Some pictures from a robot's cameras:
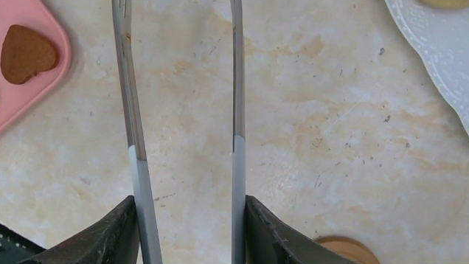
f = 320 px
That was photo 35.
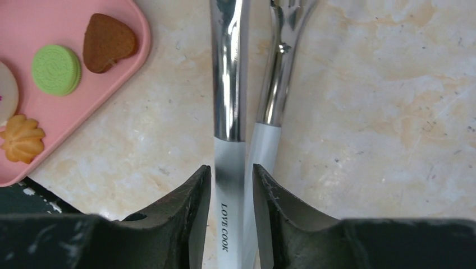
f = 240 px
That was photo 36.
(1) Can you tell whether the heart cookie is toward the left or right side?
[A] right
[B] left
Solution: [B] left
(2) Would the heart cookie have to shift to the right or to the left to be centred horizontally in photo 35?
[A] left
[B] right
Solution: [B] right
